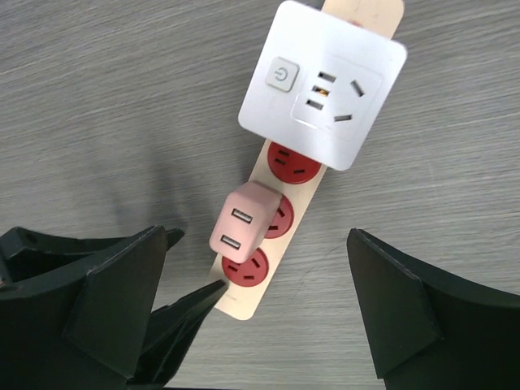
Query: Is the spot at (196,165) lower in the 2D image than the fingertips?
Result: No
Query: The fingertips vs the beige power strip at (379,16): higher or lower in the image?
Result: Lower
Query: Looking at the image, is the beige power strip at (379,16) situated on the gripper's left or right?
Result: Right
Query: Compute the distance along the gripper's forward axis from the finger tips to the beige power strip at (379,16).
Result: ~11.5 centimeters
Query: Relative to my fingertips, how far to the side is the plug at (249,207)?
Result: 0.4 centimeters left
